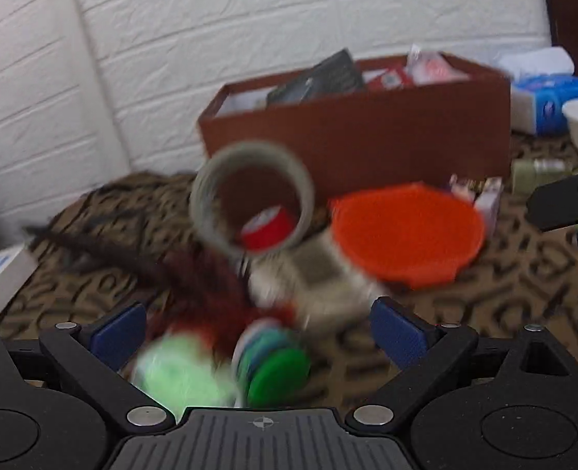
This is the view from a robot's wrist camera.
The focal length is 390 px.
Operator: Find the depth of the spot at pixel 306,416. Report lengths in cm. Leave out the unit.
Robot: 6.3
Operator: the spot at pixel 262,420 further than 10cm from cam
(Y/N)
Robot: N
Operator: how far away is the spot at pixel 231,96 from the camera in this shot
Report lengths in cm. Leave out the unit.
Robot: 46.1
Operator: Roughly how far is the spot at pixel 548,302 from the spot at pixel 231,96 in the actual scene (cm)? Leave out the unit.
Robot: 41.3
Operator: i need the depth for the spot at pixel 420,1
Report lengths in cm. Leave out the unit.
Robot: 40.3
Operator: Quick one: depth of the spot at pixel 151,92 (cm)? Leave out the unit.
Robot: 46.4
